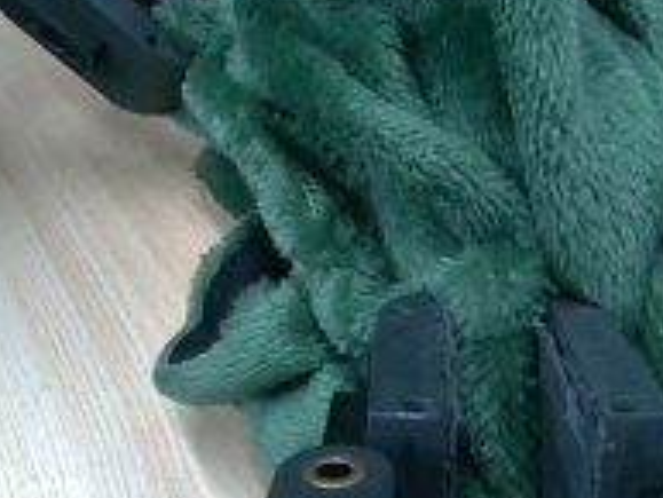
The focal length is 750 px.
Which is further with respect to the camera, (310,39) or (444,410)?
(310,39)

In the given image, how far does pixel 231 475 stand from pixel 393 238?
0.069 meters

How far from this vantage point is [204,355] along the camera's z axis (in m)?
0.130

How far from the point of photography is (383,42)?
4.26 inches

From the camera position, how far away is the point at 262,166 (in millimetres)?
126

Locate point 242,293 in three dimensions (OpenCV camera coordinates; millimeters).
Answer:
(-15, 8, 135)

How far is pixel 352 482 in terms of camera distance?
66 mm

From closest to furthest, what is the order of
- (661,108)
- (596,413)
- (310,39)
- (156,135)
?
1. (596,413)
2. (661,108)
3. (310,39)
4. (156,135)

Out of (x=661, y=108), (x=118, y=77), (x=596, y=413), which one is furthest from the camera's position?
(x=118, y=77)

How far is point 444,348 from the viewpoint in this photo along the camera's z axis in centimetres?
8.5

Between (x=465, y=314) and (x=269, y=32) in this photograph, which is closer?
(x=465, y=314)

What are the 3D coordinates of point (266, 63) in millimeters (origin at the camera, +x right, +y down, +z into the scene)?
(-9, -28, 119)

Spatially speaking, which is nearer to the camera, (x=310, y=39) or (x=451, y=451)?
(x=451, y=451)

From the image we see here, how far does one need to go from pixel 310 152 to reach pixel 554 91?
45 millimetres

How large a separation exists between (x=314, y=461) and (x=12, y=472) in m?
0.125

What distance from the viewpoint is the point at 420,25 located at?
0.353ft

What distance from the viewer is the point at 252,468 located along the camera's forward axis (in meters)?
0.151

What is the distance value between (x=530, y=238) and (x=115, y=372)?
11.6 centimetres

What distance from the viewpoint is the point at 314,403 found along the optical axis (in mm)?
114

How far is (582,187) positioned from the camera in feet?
0.290

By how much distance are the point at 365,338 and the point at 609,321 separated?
3.4 centimetres

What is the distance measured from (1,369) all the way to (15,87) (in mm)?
113

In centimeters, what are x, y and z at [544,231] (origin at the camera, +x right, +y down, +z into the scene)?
(2.7, -0.2, 9.2)
